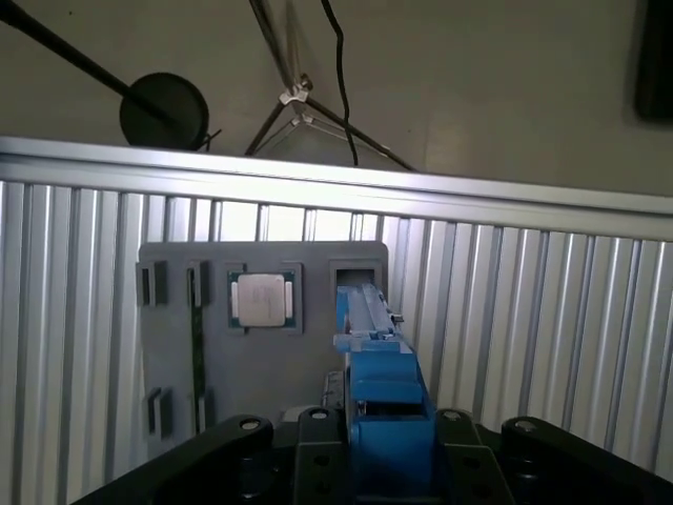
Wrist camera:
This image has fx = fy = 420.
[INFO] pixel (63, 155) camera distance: 33.9 cm
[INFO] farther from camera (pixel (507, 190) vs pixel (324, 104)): Pixel (324, 104)
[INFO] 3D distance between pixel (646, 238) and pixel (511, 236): 11.7 cm
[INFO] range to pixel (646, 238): 35.3 cm
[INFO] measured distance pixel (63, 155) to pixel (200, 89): 87.3 cm
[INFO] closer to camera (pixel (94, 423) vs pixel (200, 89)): Pixel (94, 423)
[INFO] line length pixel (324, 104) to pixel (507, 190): 85.7 cm
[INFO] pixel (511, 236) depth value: 35.3 cm
